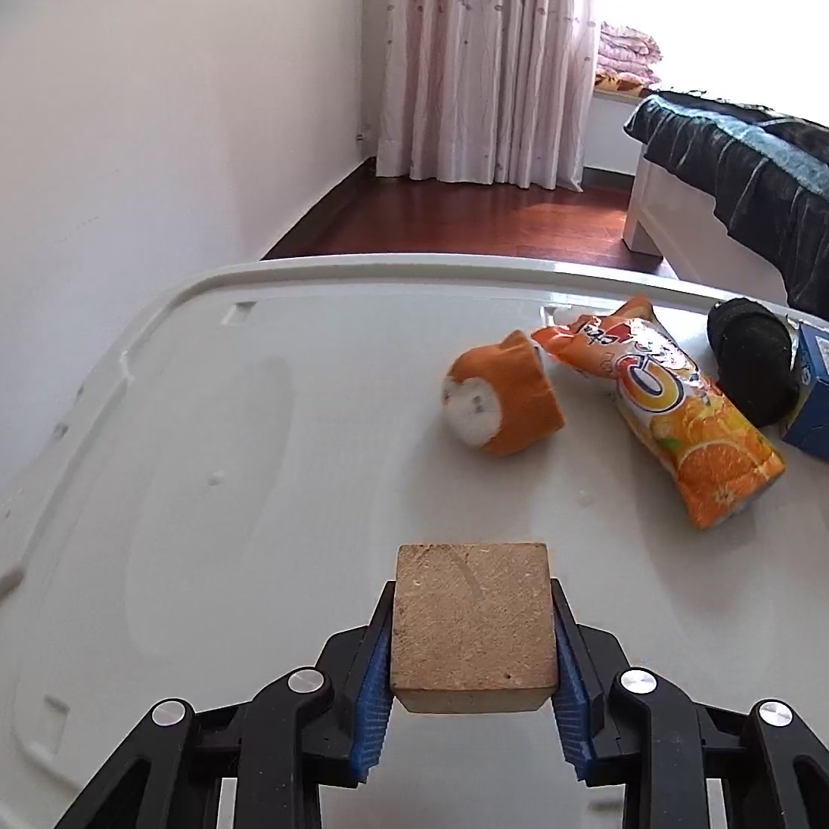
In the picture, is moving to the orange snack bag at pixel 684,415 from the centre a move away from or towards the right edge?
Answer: towards
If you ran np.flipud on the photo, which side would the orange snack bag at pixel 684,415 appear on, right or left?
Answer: right
